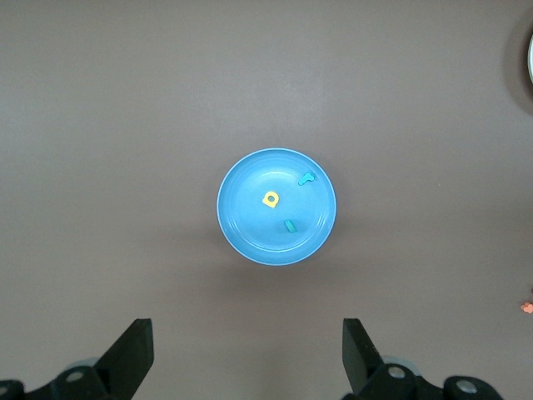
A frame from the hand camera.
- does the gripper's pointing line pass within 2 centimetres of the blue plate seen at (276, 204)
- no
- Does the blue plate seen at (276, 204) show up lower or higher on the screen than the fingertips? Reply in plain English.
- The blue plate seen at (276, 204) is higher in the photo.
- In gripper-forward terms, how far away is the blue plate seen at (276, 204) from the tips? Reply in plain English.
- Along where the gripper points, the separation between its tips and the blue plate seen at (276, 204) is 15.4 inches.
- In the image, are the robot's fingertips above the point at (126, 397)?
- Yes.
